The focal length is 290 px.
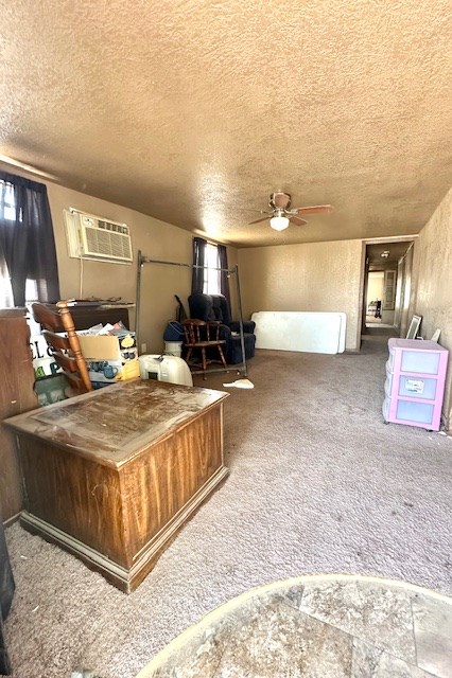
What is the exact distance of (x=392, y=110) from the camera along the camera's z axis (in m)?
1.63

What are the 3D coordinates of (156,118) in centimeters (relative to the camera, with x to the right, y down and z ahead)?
(-40, -127, 169)

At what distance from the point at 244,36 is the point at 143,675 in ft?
7.24

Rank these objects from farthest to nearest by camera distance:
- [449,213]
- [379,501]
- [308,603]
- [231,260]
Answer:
[231,260] > [449,213] > [379,501] > [308,603]

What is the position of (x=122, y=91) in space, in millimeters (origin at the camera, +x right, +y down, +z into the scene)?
(-516, -1235, 1466)

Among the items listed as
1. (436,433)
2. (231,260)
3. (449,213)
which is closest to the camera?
(436,433)

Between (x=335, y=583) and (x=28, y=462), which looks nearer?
(x=335, y=583)

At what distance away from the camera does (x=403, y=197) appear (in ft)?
10.2

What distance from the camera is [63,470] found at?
4.00 feet

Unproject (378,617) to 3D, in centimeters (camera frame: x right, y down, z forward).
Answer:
(52, 96, 101)

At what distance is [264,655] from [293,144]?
258cm

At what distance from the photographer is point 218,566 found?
121 centimetres

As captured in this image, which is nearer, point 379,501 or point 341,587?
point 341,587

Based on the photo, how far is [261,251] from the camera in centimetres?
631

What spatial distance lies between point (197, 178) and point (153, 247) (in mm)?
1558

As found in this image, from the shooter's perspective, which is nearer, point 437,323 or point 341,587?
point 341,587

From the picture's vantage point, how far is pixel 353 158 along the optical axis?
7.30 ft

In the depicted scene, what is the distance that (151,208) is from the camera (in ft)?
11.5

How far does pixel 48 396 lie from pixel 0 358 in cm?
56

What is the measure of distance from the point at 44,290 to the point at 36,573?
2.17 m

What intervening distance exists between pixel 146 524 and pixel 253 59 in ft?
6.58

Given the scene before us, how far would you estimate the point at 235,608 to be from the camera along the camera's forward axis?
3.42 feet

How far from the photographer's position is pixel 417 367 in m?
2.40
